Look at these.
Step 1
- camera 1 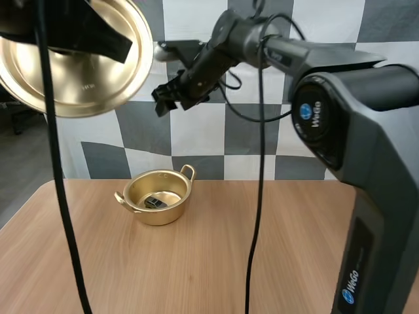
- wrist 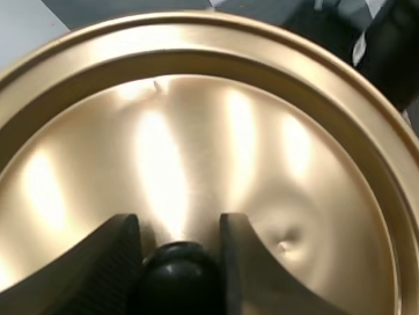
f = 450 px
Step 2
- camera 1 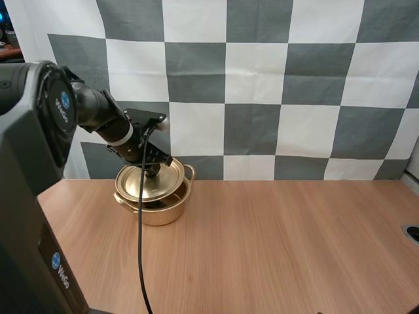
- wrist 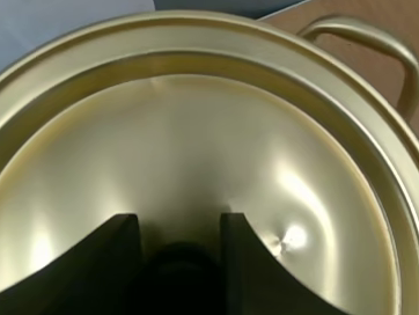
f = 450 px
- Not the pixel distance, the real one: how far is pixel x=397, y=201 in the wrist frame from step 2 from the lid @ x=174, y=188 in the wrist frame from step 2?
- 0.070 m.
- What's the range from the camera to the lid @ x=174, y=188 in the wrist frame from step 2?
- 0.147 m.
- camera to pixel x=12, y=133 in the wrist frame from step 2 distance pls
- 0.144 m.
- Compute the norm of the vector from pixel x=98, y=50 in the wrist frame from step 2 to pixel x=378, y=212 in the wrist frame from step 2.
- 0.104 m.
